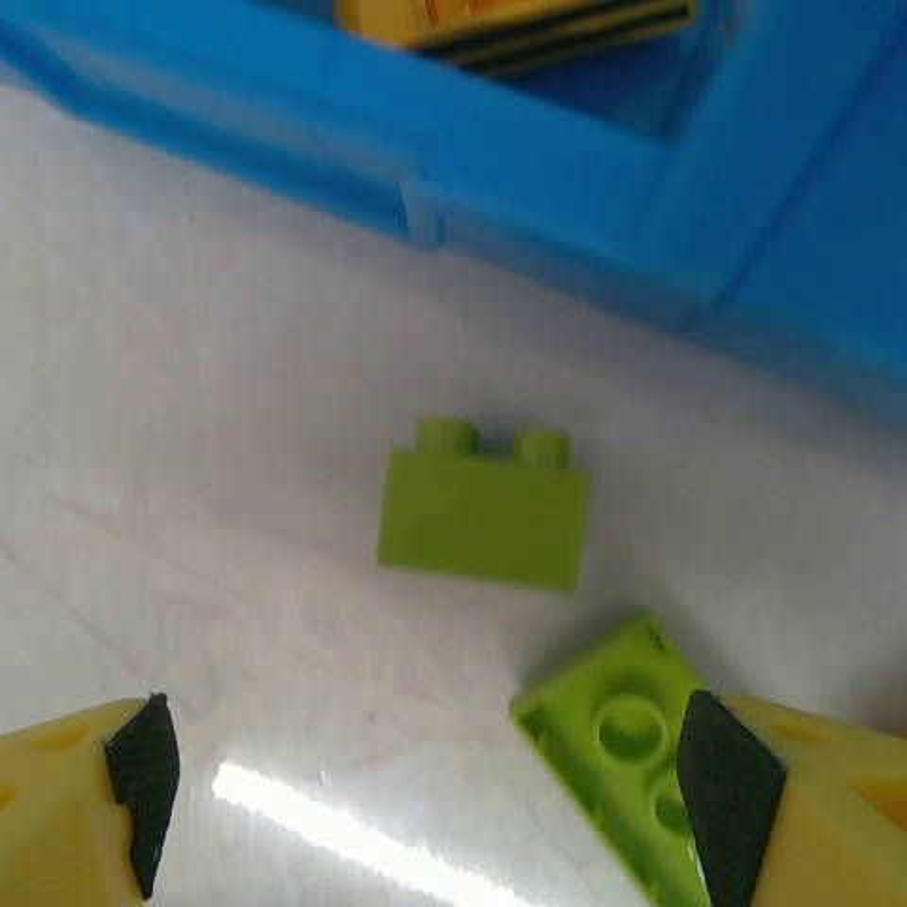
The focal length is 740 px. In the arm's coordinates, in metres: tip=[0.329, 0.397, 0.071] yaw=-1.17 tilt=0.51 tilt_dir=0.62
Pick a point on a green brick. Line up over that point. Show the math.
Green brick: pixel (484, 507)
Where the gripper would land: (457, 642)
Offset right in the image ≈ 0.007 m
Offset up in the image ≈ 0.027 m
Image right, in the arm's axes = (cos(yaw), sin(yaw)) = (cos(-1.17), sin(-1.17)) = (0.390, -0.921)
Image up, in the arm's axes = (-sin(yaw), cos(yaw)) = (0.921, 0.390)
Move = offset right × image right + offset up × image up = 0.007 × (0.390, -0.921) + 0.027 × (0.921, 0.390) = (0.028, 0.004) m
Goal = tip + move = (0.329, 0.397) + (0.028, 0.004) = (0.357, 0.401) m
Length of the move = √(0.028² + 0.004²) = 0.028 m
Lined up before moving (within 0.02 m)? 0.028 ≥ 0.02, so no
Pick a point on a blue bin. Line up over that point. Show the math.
Blue bin: pixel (575, 172)
Where the gripper would land: (457, 642)
Offset right in the image ≈ 0.019 m
Offset up in the image ≈ 0.067 m
Image right, in the arm's axes = (cos(yaw), sin(yaw)) = (cos(-1.17), sin(-1.17)) = (0.390, -0.921)
Image up, in the arm's axes = (-sin(yaw), cos(yaw)) = (0.921, 0.390)
Move = offset right × image right + offset up × image up = 0.019 × (0.390, -0.921) + 0.067 × (0.921, 0.390) = (0.069, 0.009) m
Goal = tip + move = (0.329, 0.397) + (0.069, 0.009) = (0.398, 0.406) m
Length of the move = √(0.069² + 0.009²) = 0.070 m
Lined up before moving (within 0.02 m)? 0.070 ≥ 0.02, so no
